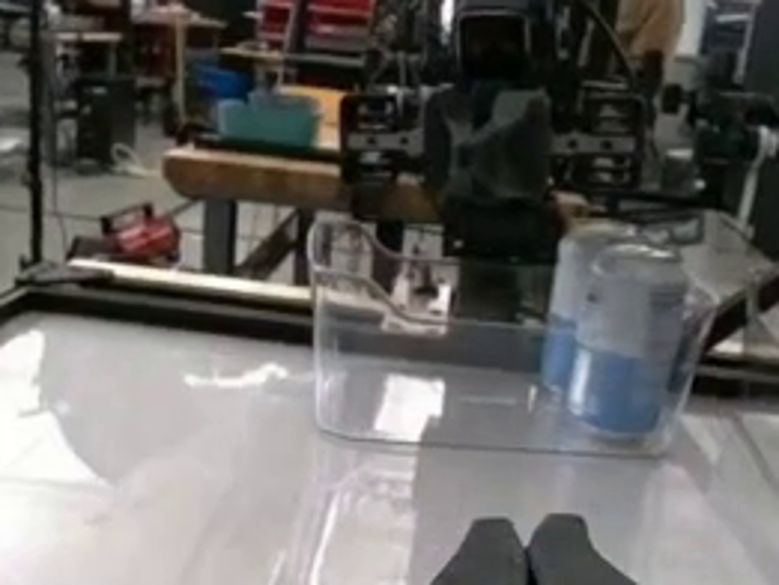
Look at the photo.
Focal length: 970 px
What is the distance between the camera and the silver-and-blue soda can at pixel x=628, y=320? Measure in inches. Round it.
24 in
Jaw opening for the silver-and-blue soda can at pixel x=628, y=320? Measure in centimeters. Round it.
7 cm
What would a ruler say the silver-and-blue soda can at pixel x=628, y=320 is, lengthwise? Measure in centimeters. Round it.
13 cm
